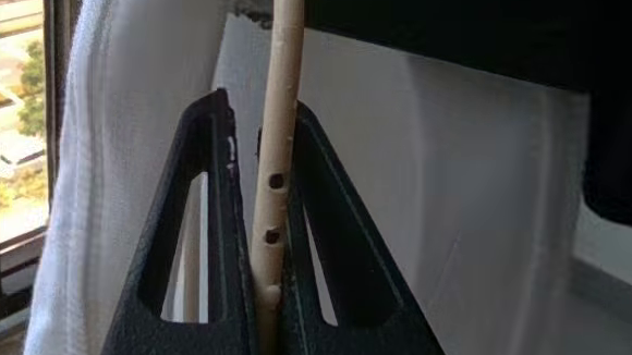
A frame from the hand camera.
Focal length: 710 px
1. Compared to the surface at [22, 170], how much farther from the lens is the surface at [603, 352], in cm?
That's about 63.9 cm.
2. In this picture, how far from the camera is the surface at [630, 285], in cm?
Estimated at 145.2 cm.
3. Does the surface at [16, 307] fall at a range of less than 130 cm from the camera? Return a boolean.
true
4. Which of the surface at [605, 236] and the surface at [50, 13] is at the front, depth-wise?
The surface at [50, 13].
